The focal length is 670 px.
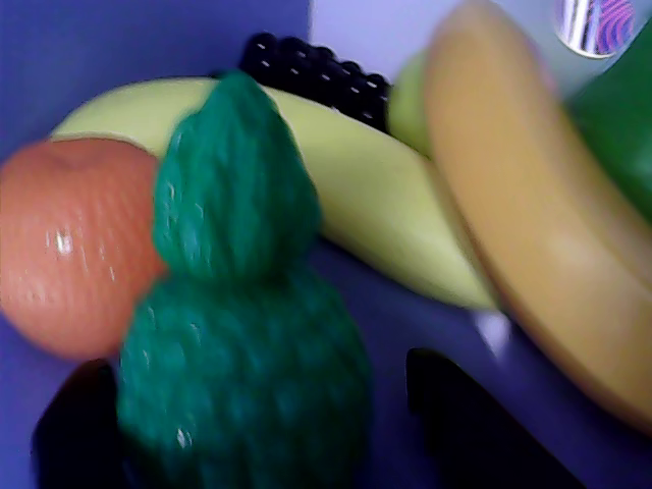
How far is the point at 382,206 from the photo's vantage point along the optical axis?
0.164 meters

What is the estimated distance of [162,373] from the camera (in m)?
0.095

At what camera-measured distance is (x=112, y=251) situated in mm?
128

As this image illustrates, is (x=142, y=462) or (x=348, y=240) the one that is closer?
(x=142, y=462)

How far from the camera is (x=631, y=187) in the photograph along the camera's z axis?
0.155 metres

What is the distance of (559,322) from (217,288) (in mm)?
64

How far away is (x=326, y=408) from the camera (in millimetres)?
97

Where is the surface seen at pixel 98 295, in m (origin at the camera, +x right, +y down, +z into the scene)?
(-0.049, 0.011, 0.129)

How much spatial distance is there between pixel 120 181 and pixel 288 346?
0.195 feet

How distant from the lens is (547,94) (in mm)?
152

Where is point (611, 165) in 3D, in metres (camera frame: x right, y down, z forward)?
(0.064, -0.018, 0.159)

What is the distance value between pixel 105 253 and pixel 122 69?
12.4 cm

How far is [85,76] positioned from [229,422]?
0.560 feet

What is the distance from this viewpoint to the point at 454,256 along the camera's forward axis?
0.506 feet

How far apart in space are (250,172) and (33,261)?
59 millimetres

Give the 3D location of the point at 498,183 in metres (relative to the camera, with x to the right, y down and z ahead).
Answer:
(0.031, -0.012, 0.138)

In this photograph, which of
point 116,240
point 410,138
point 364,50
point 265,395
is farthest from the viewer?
point 364,50

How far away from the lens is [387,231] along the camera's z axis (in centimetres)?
16.3

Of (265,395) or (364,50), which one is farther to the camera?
(364,50)

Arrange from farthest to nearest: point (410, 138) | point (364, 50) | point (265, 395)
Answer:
point (364, 50)
point (410, 138)
point (265, 395)

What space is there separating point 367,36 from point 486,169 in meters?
0.147

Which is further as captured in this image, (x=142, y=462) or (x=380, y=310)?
(x=380, y=310)

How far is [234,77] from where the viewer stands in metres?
0.103
